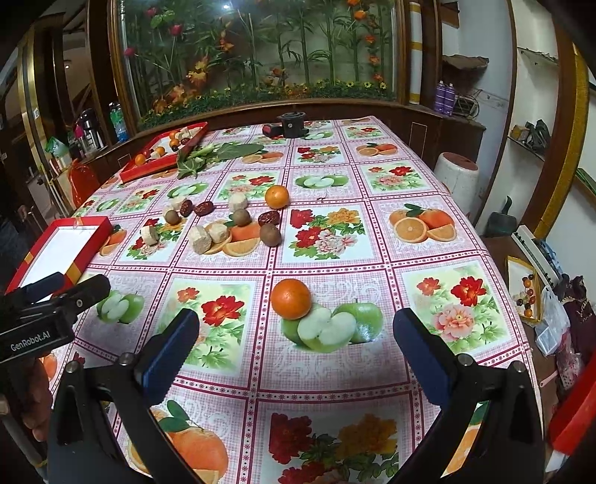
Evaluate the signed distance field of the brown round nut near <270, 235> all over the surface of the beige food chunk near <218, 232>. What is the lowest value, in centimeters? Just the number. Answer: 4
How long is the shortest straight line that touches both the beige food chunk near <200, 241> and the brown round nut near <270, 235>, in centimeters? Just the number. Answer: 6
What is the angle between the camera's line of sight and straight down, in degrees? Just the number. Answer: 47
